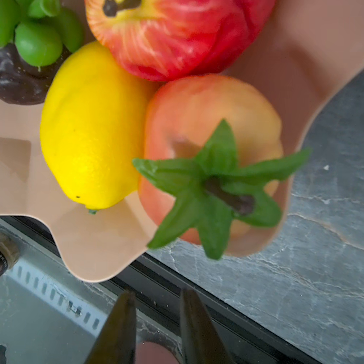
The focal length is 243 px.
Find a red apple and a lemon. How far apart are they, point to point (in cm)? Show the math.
Red apple: pixel (178, 11), depth ≈ 7.0 cm
Lemon: pixel (92, 128), depth ≈ 10.5 cm
Offset across the image ≈ 4.4 cm
Depth offset = 10.5 − 7.0 = 3.5 cm
Total distance = √(offset across the image² + depth offset²) = √(4.4² + 3.5²) = 5.6 cm
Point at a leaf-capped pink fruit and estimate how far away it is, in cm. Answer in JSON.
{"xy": [193, 128], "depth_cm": 6.8}
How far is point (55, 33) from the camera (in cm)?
11.6
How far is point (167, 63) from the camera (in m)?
0.084
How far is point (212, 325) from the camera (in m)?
0.073
